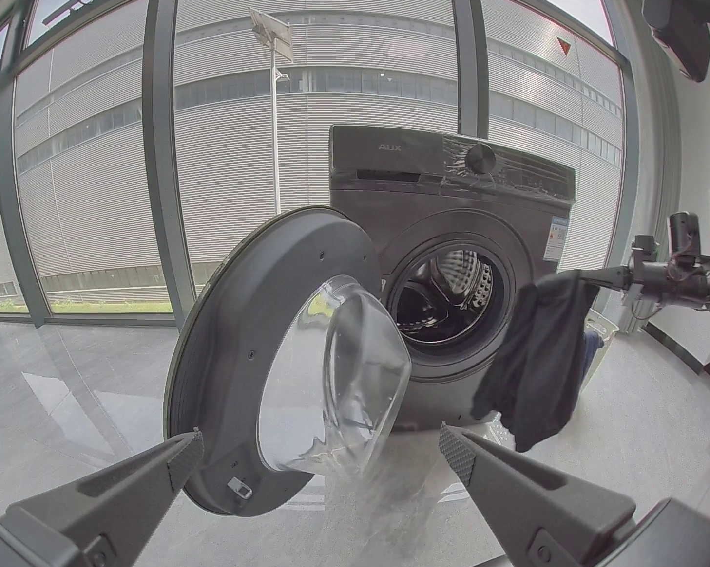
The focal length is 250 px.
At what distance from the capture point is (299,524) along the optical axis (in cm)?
44.8

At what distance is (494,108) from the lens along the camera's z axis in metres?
1.086

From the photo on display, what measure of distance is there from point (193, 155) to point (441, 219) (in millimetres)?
1201

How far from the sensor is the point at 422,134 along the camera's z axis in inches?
17.81

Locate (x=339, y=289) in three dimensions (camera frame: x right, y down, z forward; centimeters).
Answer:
(-1.9, 0.8, 31.5)

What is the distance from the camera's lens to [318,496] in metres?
0.528

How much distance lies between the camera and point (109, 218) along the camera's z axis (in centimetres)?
102.6

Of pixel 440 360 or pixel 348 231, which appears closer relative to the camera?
pixel 348 231

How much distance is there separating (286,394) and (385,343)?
192 mm

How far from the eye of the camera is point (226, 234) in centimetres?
119.7

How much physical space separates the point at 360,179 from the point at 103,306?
1919 mm

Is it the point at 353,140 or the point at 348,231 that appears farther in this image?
the point at 353,140

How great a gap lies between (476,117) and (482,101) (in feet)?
0.276

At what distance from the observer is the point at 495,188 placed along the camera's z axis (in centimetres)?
48.6

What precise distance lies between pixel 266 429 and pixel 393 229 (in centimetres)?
42.1

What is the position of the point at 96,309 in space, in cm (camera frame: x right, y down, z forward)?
(-176.9, 14.1, 119.0)

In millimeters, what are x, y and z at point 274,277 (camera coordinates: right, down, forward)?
(-67, -6, 206)

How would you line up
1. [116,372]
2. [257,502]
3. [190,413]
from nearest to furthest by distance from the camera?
[190,413]
[257,502]
[116,372]

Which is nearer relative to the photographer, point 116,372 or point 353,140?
point 353,140

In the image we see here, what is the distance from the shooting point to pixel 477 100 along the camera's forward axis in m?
0.975

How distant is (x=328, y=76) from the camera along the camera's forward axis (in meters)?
0.983

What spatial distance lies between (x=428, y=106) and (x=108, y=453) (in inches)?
75.72

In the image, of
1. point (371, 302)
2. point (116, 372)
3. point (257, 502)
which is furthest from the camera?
point (116, 372)
